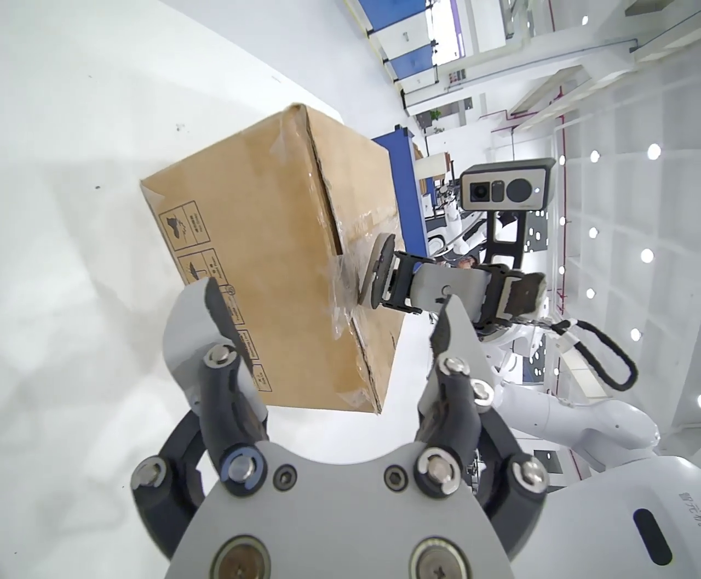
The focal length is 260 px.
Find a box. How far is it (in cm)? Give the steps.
Location: (278, 211)
Endpoints: (243, 131), (380, 410)
Span in the image = √((380 − 243)² + (410 − 131)²) = 311 px
Actual span ≈ 23.7 cm
Distance from the camera = focal length × actual span ÷ span in the image = 260 × 23.7 ÷ 311 = 19.8 cm
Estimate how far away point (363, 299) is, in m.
0.212
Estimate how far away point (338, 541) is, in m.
0.057
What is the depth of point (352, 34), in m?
3.479
